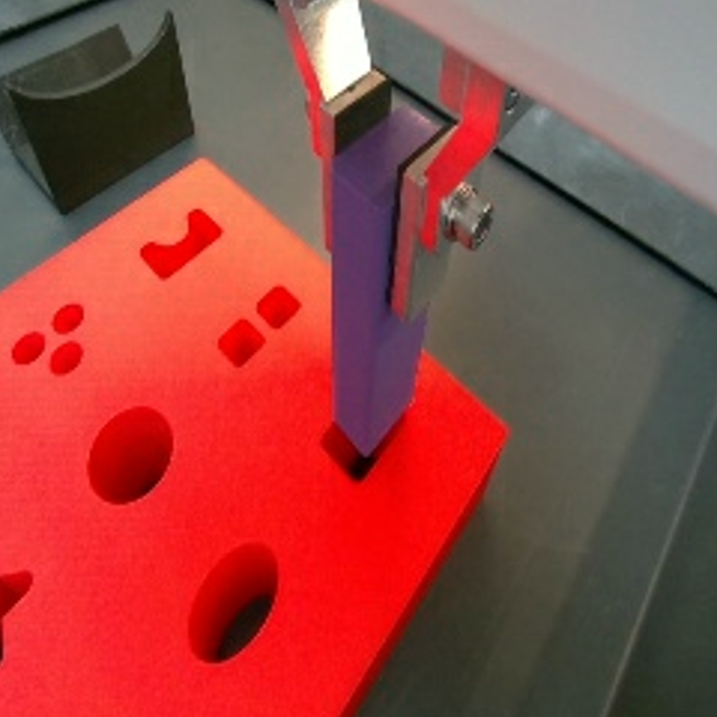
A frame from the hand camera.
The distance between the lens and the point at (x=264, y=165) is 37.8 cm.
The distance between the lens and the point at (x=539, y=530) is 24.4 cm.
The distance between the lens and the point at (x=455, y=336) is 30.3 cm.
The distance between the lens and the point at (x=174, y=365) is 22.1 cm.
The distance between the lens and the point at (x=584, y=19) is 6.5 cm.
